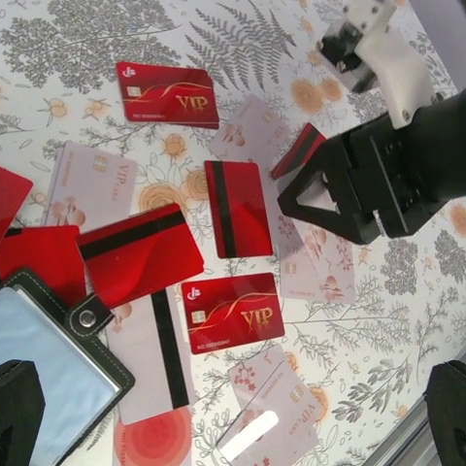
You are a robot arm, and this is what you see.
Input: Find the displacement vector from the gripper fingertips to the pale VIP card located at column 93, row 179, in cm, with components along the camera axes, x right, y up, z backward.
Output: (-10.0, 7.3, -21.1)
